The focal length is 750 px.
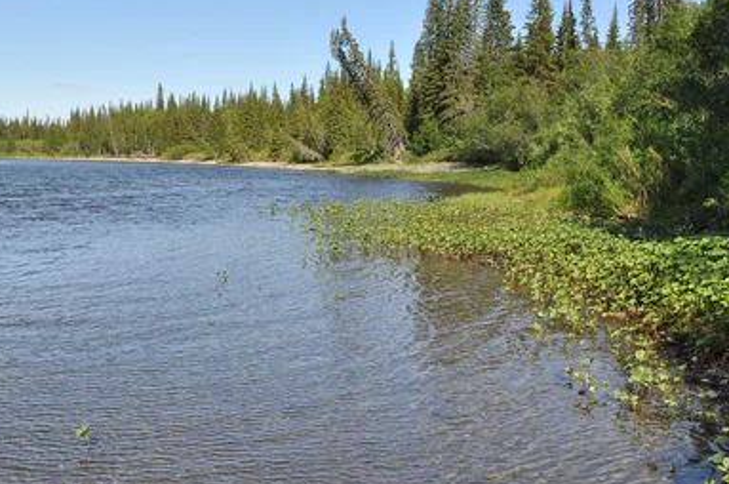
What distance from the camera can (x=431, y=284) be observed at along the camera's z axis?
62.9 feet

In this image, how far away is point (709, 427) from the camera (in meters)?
9.42

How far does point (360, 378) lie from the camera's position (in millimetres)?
11655

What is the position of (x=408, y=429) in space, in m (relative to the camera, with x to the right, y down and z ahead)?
(0.53, 2.32, 9.54)

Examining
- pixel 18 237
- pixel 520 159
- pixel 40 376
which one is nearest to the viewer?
pixel 40 376

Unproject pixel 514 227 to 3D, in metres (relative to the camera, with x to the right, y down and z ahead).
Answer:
(5.06, -0.51, 26.09)

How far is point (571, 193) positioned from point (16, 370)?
1047 inches

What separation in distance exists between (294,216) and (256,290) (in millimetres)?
20330

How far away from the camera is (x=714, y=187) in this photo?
77.0 feet

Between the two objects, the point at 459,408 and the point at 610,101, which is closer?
the point at 459,408

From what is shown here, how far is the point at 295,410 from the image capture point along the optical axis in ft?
33.4

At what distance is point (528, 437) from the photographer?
9290 millimetres

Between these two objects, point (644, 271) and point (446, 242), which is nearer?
point (644, 271)

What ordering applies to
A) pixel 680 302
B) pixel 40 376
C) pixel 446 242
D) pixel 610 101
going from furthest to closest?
pixel 610 101 > pixel 446 242 > pixel 680 302 > pixel 40 376

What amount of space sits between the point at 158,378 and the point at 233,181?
68.2 metres

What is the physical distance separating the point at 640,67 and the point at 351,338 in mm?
32003

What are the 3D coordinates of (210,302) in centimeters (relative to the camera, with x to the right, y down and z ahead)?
(-358, 139, 1721)

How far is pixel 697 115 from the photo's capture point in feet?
80.4

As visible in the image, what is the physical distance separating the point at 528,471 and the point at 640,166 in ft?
73.1

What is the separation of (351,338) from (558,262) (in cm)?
760

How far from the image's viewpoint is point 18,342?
13.5m

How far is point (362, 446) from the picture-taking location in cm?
900

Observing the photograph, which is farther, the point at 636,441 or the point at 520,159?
the point at 520,159
